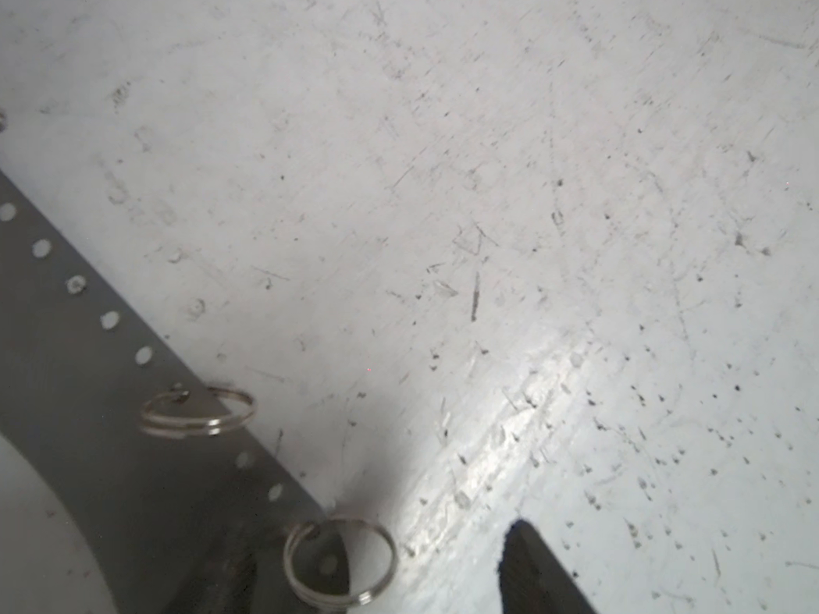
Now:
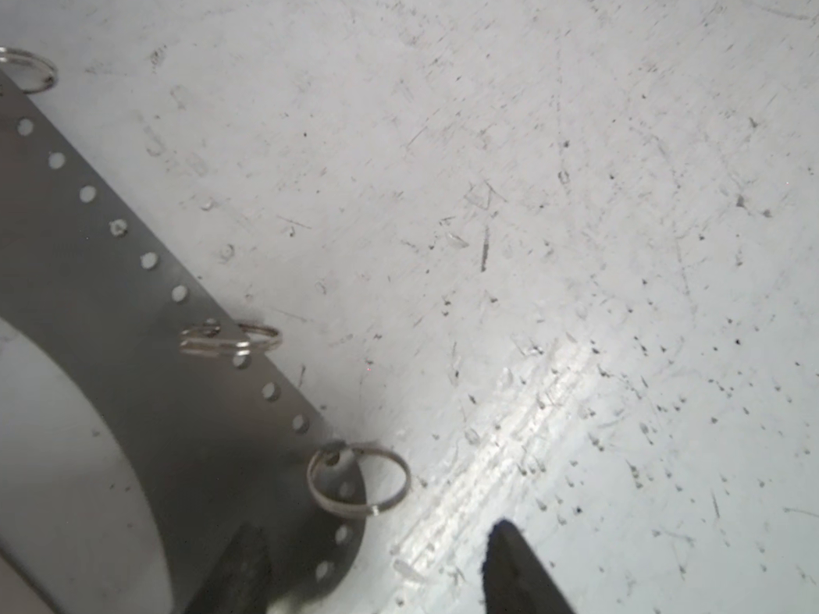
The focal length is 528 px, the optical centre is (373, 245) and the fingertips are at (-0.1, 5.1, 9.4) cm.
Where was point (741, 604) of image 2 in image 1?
out of view
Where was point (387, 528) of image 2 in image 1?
[371, 608]
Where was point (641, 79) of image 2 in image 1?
[637, 113]
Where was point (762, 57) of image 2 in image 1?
[759, 87]
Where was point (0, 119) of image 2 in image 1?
out of view
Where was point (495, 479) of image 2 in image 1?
[486, 544]
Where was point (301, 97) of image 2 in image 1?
[278, 137]
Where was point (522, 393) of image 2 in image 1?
[515, 451]
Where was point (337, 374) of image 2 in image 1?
[318, 438]
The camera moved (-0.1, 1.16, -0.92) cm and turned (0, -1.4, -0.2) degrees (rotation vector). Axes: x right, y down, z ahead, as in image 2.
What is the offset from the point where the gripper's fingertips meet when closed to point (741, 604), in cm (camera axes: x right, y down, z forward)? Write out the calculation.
Same point in image 1: out of view, so can't triangulate
Depth: about 14.6 cm
Right of the camera: about 10.2 cm
Down from the camera: about 9.3 cm
From the fingertips = (right, down, depth) - fingertips = (10.2, 9.3, 14.6) - (-0.1, 5.1, 9.4) = (10.3, 4.2, 5.2) cm
Between the fingers? no
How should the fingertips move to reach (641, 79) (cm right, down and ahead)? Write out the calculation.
Same point in image 1: (637, 113)
Lens distortion: small, but non-square pixels can throw off triangulation
Depth: about 16.1 cm
Right of the camera: about 8.2 cm
Down from the camera: about -4.7 cm
From the fingertips = (right, down, depth) - fingertips = (8.2, -4.7, 16.1) - (-0.1, 5.1, 9.4) = (8.3, -9.8, 6.7) cm
Between the fingers? no
